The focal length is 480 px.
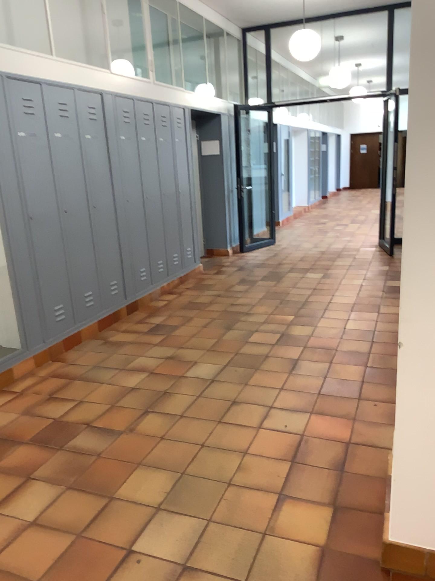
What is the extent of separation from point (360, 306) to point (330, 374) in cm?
151

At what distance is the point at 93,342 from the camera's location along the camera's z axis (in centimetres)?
420

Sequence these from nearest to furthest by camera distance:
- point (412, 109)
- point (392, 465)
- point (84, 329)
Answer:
point (412, 109) < point (392, 465) < point (84, 329)

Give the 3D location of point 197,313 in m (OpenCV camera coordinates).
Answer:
(-0.20, 0.29, 4.85)

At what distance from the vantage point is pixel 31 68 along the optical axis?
365 centimetres

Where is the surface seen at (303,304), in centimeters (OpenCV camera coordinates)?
(88, 20, 489)

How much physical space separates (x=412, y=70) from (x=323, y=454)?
6.01 feet

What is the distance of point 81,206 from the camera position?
169 inches

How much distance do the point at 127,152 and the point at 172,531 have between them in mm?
3787

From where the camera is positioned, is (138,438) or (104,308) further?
(104,308)

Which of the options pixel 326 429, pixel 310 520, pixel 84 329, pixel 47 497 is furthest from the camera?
pixel 84 329

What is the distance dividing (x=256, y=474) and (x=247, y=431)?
1.27 ft

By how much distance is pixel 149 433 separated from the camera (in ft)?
9.05

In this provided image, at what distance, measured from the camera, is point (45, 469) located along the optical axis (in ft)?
8.13

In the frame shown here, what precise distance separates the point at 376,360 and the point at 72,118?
3168 mm

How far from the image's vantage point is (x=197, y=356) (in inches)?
150

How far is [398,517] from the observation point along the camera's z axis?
1735mm

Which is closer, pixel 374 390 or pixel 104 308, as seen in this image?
pixel 374 390

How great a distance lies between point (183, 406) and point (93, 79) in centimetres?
306

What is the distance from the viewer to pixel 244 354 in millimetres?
3805

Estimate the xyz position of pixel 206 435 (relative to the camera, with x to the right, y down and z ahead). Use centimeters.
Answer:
(-6, 85, 270)

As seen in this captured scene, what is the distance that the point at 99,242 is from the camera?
457 centimetres

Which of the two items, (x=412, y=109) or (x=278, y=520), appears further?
(x=278, y=520)
